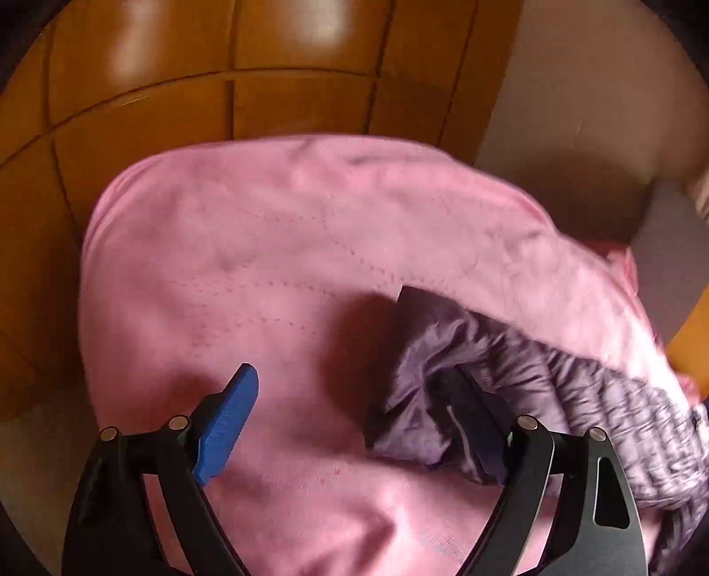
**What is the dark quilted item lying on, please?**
A pink fabric cover

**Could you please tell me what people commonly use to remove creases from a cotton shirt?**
A clothes iron

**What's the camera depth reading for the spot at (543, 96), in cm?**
around 72 cm

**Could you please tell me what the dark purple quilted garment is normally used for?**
It is normally worn to keep a person warm in cold weather.

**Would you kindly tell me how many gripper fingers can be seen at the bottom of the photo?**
There are two gripper fingers.

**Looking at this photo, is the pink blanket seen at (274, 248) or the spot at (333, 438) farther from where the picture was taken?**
the pink blanket seen at (274, 248)

